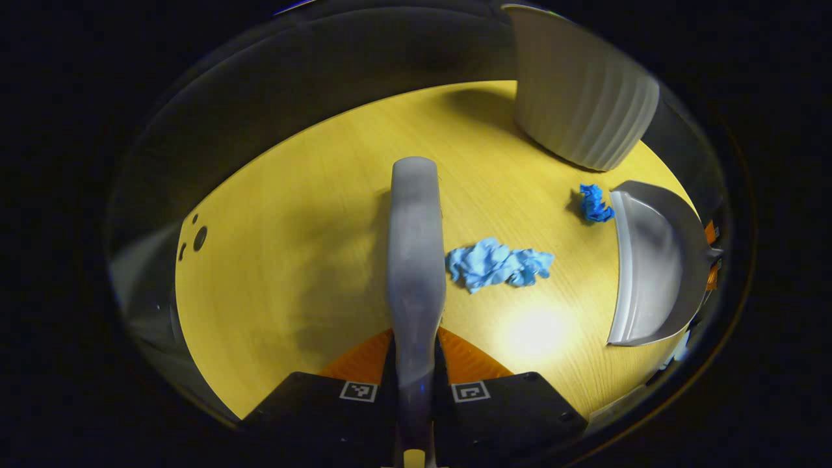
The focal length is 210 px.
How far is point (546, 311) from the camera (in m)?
0.14
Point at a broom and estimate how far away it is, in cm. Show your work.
Location: (416, 260)
Endpoints: (390, 313), (442, 311)
Apparent span = √((442 − 390)² + (313 − 311)²) = 52 px
Real span ≈ 3.1 cm
Distance from the camera = focal length × real span / apparent span = 210 × 3.1 / 52 = 12.5 cm
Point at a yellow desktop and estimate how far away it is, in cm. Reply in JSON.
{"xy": [292, 260], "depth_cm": 18.6}
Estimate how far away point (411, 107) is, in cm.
27.7
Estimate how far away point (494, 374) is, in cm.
8.0
